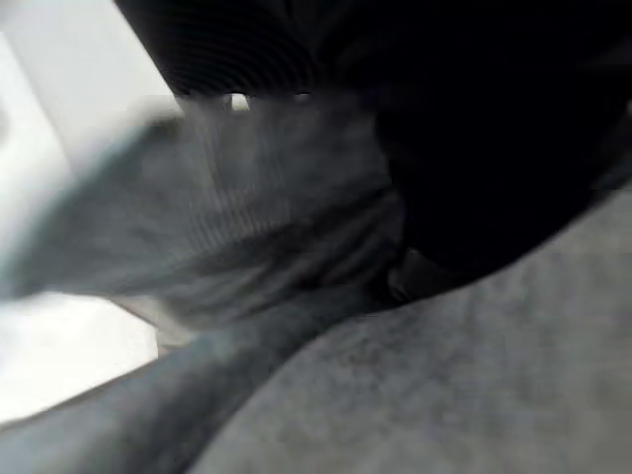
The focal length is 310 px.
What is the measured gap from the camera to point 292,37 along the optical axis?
0.067m

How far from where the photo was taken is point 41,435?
5.4cm

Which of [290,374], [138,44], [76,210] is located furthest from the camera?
[138,44]

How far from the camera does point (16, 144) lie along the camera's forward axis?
365mm

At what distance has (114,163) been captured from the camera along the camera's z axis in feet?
0.251

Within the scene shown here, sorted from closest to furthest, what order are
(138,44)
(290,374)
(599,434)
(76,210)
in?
(599,434), (290,374), (76,210), (138,44)

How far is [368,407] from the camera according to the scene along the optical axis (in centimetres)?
4.7

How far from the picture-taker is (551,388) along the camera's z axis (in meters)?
0.038

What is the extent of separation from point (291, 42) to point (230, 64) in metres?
0.015

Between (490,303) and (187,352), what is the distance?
6.3 cm

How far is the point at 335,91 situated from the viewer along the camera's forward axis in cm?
7.2

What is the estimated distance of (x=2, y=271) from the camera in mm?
77

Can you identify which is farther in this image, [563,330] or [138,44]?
[138,44]

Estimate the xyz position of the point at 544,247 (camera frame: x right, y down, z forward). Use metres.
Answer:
(0.038, -0.001, 0.052)

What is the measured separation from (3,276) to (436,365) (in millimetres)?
103

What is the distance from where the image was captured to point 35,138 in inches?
15.34

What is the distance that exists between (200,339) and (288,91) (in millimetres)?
62

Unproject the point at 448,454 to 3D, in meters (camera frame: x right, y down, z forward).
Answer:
(0.016, 0.025, 0.038)

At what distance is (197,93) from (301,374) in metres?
0.067

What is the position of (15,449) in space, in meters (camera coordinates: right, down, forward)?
(-0.062, 0.040, 0.061)

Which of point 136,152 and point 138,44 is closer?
point 136,152

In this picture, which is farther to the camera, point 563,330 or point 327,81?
point 327,81

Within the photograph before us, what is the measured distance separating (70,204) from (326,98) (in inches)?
2.81
